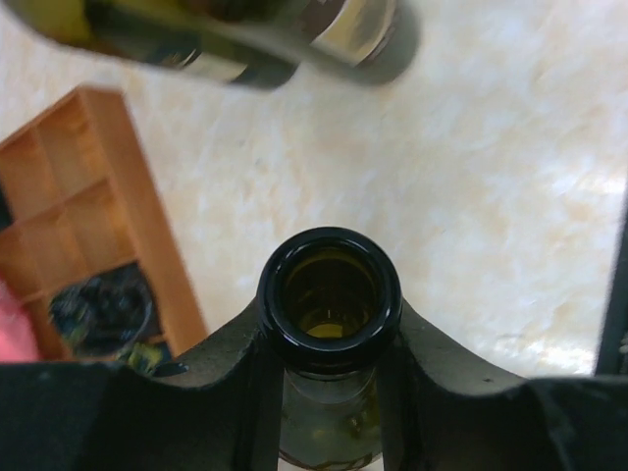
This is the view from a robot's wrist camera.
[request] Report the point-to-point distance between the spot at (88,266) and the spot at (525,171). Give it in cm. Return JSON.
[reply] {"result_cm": 43.2}
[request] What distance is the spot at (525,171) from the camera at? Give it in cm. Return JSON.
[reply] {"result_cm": 29.8}
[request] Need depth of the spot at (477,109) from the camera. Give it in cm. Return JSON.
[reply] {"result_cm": 30.5}
